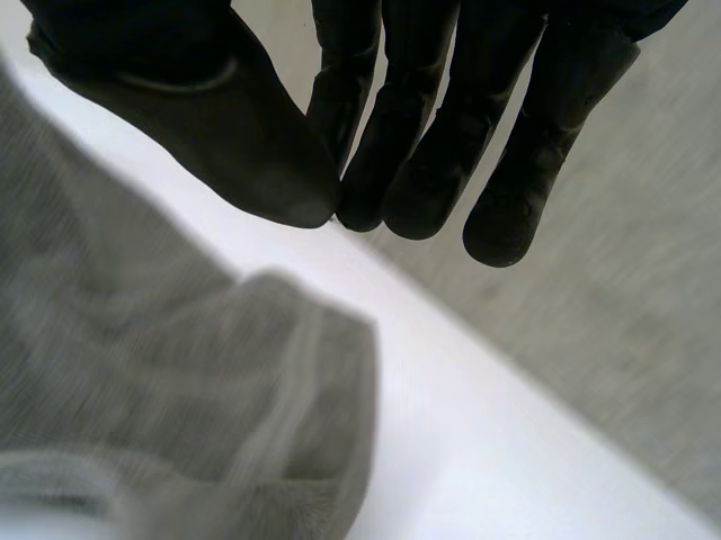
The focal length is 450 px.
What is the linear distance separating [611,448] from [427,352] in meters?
0.296

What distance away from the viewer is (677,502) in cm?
57.6

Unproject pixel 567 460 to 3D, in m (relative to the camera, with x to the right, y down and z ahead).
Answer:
(0.253, 0.234, 0.528)

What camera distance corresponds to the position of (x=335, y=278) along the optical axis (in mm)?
618

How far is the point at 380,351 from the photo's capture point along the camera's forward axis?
1.706 ft

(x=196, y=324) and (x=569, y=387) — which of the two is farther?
(x=569, y=387)

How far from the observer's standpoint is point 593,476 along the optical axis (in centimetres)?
52.9

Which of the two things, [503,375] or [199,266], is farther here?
[503,375]

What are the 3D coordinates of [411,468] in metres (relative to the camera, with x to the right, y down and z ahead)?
(0.048, 0.178, 0.388)

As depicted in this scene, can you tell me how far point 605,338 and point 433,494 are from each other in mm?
368

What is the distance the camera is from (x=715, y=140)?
514 millimetres

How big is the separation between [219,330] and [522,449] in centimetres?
35.9

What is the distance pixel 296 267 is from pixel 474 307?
0.289 metres

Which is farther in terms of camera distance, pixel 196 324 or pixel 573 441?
pixel 573 441

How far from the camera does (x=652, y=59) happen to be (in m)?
0.536

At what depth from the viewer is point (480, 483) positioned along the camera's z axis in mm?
417

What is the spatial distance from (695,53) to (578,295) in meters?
0.318

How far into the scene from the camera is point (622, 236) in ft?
1.889

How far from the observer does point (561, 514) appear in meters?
0.440

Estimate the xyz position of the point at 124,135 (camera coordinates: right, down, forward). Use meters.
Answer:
(-0.361, -0.204, 0.685)

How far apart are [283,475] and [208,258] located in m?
0.265
